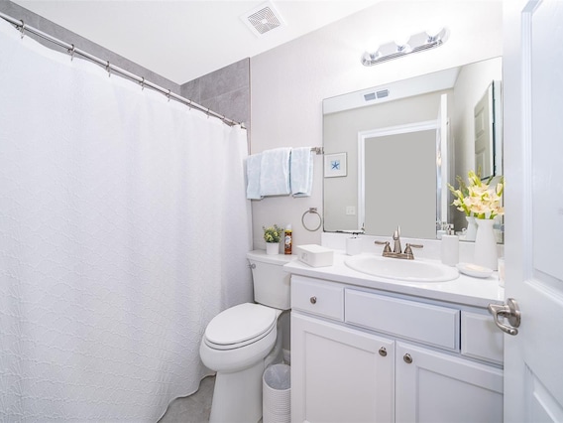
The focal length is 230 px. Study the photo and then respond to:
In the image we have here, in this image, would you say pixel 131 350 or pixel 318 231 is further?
pixel 318 231

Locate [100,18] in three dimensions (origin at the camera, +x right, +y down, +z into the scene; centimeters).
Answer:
(-114, -121, 142)

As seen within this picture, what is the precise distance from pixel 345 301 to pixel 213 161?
3.89 feet

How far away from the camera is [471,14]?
114 centimetres

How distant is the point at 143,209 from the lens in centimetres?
120

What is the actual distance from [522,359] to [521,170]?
42 cm

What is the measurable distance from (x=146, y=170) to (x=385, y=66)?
1.46m

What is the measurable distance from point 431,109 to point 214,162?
1305 millimetres

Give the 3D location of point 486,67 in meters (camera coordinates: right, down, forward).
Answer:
(0.96, -0.68, 1.10)

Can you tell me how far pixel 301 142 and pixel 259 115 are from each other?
18.0 inches

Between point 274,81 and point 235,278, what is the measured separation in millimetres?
1486

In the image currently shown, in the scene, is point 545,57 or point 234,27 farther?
point 234,27

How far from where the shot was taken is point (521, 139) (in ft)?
1.72

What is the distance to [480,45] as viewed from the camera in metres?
1.13

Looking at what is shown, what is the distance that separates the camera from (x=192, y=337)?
140 cm

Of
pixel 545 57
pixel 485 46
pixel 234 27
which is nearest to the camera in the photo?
pixel 545 57

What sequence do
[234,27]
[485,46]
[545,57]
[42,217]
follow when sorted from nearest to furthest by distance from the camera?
[545,57] → [42,217] → [485,46] → [234,27]

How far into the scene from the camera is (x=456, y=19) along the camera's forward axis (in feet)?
3.83

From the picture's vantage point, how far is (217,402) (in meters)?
1.14

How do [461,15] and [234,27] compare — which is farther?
[234,27]

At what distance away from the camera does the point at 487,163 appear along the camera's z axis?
1076 millimetres

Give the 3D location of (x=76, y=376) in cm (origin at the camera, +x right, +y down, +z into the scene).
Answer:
(-88, 71, 97)

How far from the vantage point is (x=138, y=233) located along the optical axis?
1176mm
